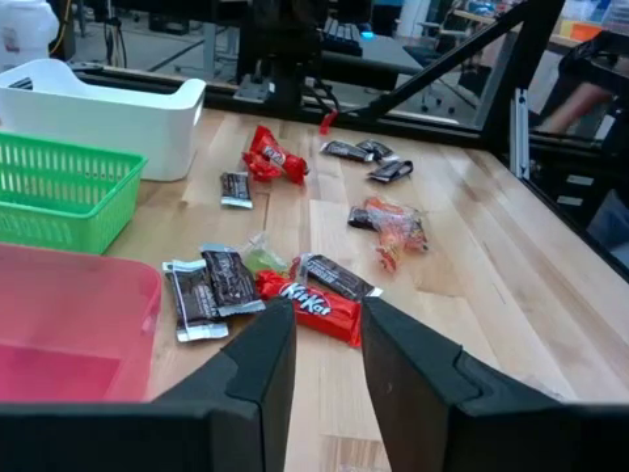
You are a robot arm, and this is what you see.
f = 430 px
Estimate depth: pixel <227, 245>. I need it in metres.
0.345

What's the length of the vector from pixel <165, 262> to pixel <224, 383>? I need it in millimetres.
271

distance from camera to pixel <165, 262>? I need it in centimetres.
31.5

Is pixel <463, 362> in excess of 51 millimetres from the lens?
Yep.

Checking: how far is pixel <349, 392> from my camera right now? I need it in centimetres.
25.6

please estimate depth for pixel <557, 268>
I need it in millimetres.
430

